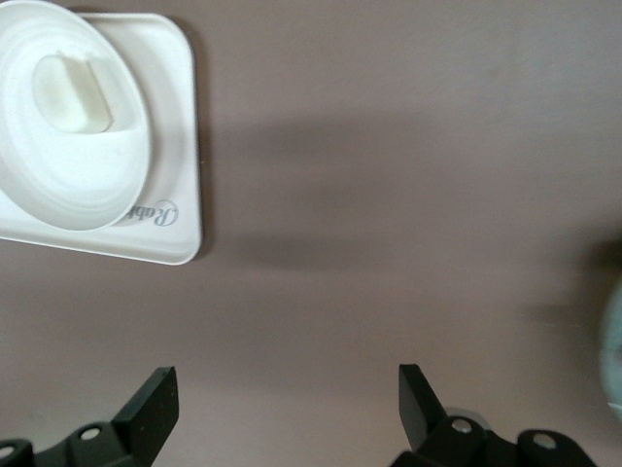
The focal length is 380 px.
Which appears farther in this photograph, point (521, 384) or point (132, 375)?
point (132, 375)

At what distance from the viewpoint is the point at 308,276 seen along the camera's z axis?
1.160ft

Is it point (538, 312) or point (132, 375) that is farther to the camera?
point (132, 375)

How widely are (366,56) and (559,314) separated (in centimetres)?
26.1

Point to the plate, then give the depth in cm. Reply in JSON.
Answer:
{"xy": [86, 186], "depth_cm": 37.2}

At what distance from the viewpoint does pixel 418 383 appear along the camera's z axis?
13.0 cm

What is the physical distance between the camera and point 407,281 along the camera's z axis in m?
0.33

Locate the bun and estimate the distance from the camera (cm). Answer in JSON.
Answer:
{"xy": [70, 93], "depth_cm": 30.8}

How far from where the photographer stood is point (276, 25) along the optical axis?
0.955 ft

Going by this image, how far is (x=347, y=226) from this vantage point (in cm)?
32.9

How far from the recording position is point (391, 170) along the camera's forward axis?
306 millimetres

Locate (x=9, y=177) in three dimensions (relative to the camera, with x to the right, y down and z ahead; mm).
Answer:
(-310, -59, 380)

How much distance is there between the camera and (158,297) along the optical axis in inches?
15.84

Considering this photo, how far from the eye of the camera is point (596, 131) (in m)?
0.26

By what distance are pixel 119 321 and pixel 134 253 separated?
0.10 metres

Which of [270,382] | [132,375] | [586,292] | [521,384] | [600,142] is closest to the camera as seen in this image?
[600,142]

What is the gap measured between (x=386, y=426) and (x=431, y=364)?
0.09m

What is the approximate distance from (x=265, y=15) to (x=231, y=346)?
12.40 inches

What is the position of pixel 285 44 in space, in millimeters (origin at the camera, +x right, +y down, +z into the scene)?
(-22, -150, 294)
